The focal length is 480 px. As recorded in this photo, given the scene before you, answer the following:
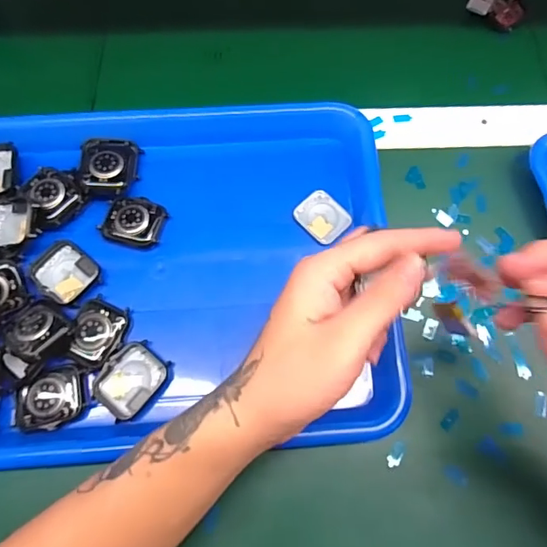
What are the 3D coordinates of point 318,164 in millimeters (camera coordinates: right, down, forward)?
(38, -90, 383)

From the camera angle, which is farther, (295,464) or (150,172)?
(150,172)

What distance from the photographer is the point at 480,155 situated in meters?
0.382

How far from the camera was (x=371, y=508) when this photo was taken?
318mm

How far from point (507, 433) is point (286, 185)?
0.786 feet

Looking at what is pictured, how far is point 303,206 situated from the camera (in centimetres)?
36.7

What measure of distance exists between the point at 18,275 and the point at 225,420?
19.9 centimetres

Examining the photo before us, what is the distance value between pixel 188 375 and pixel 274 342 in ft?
0.431

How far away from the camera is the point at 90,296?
0.351 meters

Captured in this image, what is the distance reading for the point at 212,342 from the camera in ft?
1.167

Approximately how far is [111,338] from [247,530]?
0.491 feet

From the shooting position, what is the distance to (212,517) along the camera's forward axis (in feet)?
0.979

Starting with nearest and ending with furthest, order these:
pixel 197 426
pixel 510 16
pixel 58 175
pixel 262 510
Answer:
pixel 197 426
pixel 262 510
pixel 58 175
pixel 510 16

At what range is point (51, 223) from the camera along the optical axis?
357mm

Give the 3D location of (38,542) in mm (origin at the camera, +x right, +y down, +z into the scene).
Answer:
(-114, 130, 254)

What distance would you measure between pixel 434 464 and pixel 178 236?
24.1 centimetres

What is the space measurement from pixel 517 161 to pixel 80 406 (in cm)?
37.7

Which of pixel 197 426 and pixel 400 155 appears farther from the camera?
pixel 400 155

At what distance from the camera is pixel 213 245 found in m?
0.369

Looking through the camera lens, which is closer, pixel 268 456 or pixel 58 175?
pixel 268 456

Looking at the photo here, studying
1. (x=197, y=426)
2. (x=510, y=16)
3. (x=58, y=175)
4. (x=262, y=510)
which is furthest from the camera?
(x=510, y=16)

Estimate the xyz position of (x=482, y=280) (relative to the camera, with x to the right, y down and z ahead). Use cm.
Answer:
(9.6, 0.3, 21.5)

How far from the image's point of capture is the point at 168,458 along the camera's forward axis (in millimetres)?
247
